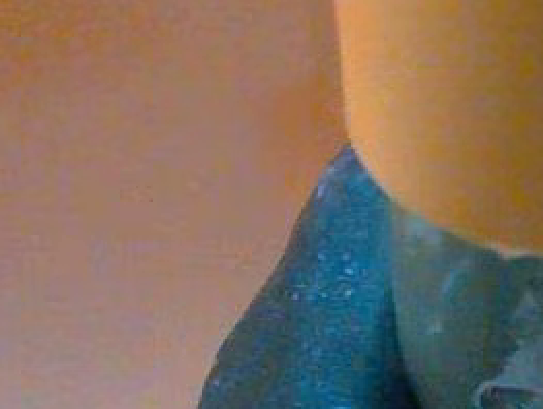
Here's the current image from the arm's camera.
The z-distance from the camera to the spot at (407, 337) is 6.2 centimeters.
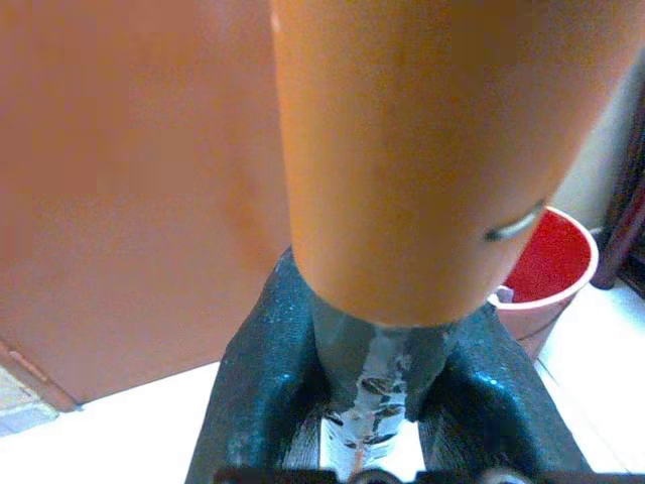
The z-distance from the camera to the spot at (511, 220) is 5.3 centimeters.
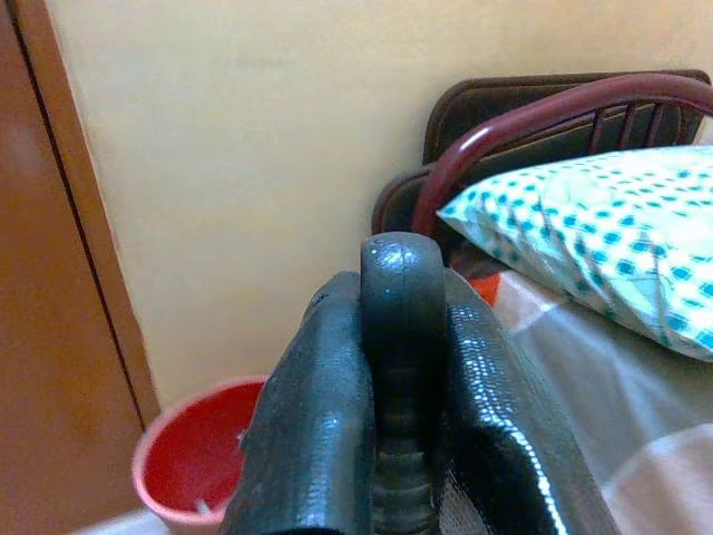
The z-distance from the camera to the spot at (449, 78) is 75.1 centimeters.
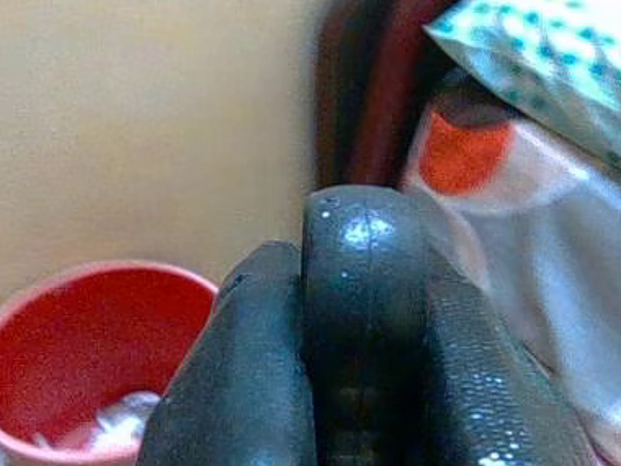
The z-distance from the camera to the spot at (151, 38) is 68.0 centimeters.
